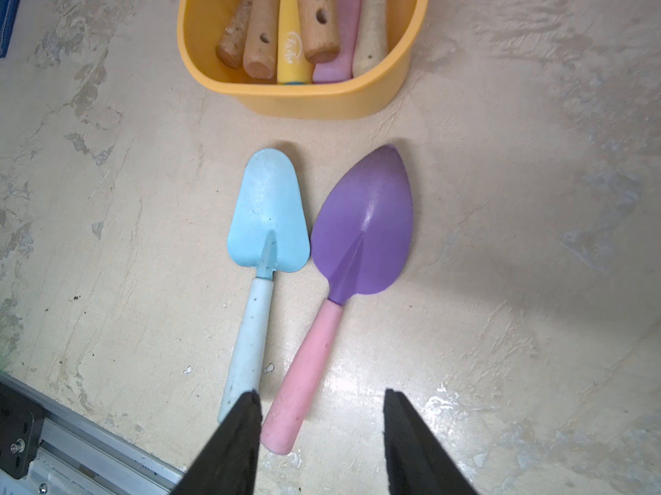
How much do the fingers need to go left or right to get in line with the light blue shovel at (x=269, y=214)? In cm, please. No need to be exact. left: 4 centimetres
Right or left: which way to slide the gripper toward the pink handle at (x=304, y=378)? left
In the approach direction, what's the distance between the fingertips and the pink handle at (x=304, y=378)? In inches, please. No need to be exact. 3 inches
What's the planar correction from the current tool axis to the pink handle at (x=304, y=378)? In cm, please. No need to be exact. left: 1 centimetre / down: 8 centimetres
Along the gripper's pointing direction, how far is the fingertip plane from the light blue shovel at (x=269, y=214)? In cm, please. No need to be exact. 17 centimetres
